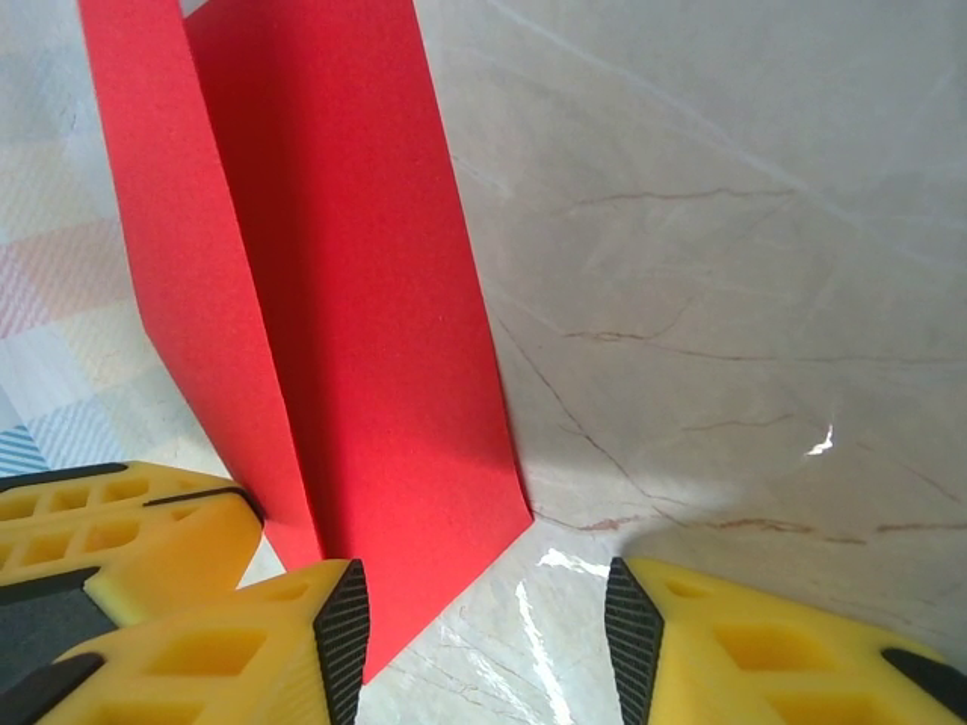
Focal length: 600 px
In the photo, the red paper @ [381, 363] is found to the left of the gripper.
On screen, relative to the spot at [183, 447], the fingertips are lower.
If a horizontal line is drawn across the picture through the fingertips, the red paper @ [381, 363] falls above it.
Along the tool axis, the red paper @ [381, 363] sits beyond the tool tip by 2.6 centimeters.
